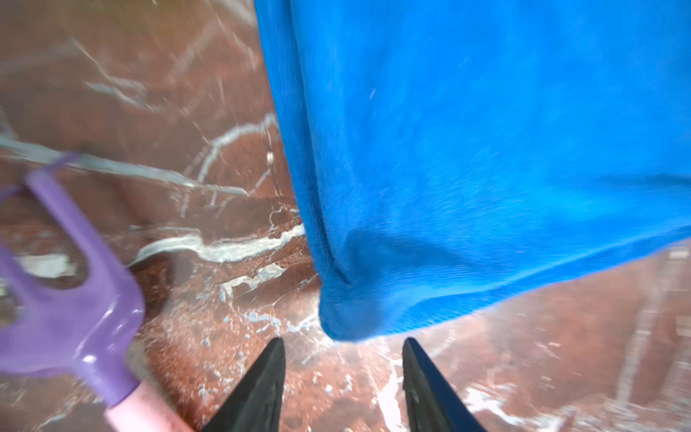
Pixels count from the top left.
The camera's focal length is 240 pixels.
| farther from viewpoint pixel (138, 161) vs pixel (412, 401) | Pixel (138, 161) |
